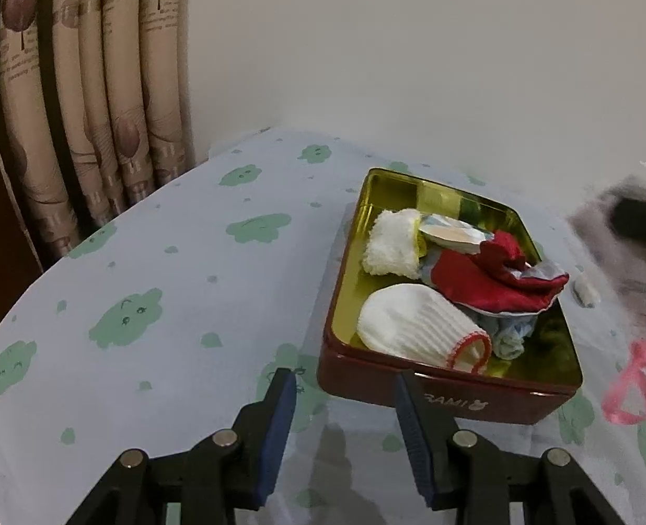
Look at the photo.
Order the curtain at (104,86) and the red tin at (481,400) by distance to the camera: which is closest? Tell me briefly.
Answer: It looks like the red tin is nearer.
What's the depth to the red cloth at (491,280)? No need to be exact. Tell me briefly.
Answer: Close to 195 mm.
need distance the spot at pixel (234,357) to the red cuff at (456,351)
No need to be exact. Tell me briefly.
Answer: It's about 136 mm.
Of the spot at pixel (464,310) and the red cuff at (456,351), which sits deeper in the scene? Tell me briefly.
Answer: The more distant is the spot at pixel (464,310).
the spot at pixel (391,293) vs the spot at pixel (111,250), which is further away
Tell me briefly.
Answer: That would be the spot at pixel (111,250).
